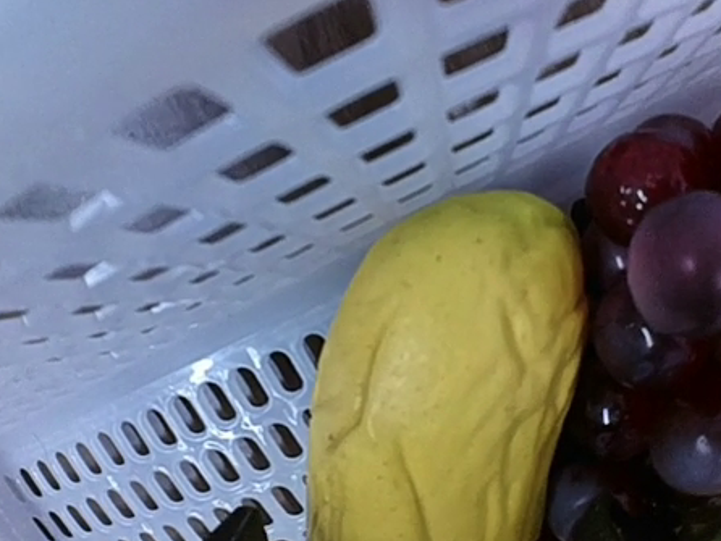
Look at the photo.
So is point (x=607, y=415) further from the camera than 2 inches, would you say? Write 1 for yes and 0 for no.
1
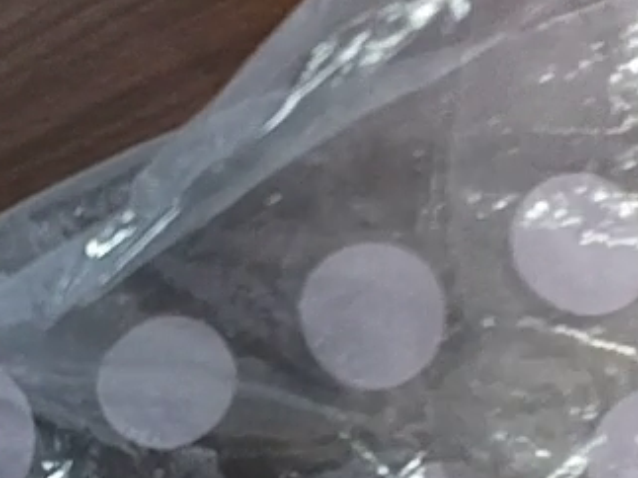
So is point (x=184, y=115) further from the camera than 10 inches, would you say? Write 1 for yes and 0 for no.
0
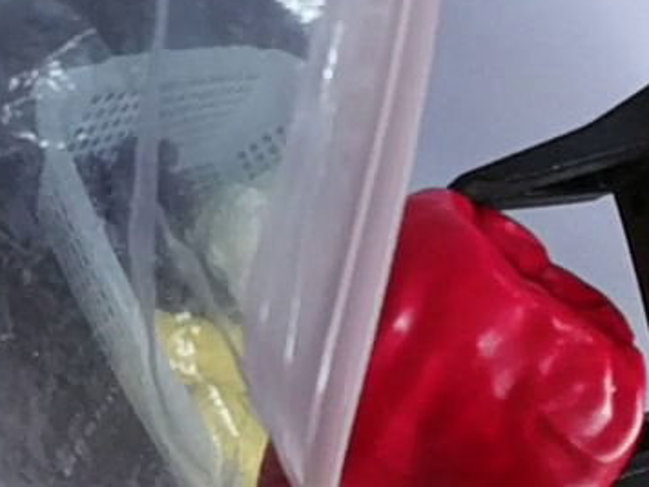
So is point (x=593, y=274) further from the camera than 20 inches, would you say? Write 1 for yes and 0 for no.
1
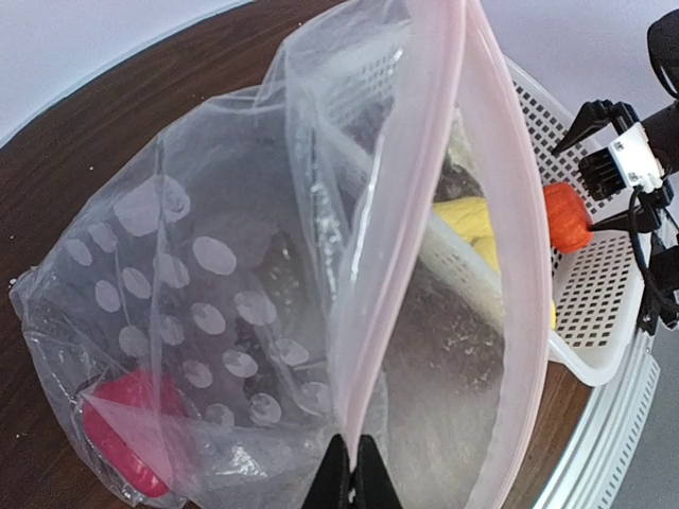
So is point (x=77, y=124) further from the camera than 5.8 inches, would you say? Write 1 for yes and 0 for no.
1
